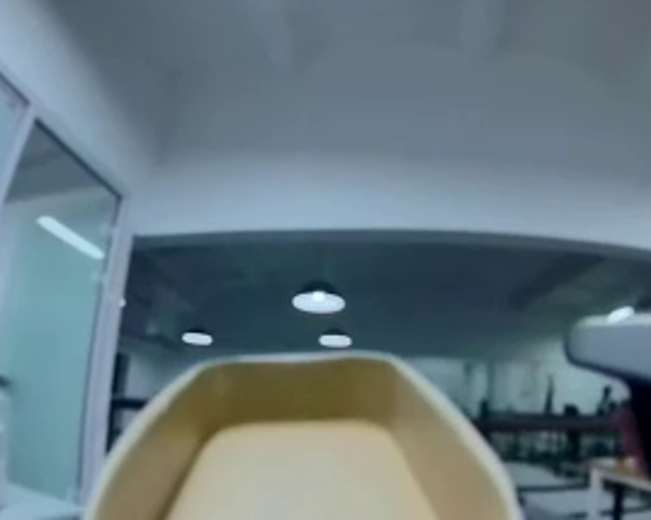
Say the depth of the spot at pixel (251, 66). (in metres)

2.9 m

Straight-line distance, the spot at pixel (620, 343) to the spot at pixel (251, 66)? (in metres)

3.3 m

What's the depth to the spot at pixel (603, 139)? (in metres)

2.5 m

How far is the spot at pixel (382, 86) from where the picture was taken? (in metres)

2.7 m

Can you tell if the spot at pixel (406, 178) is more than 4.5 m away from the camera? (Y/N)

N

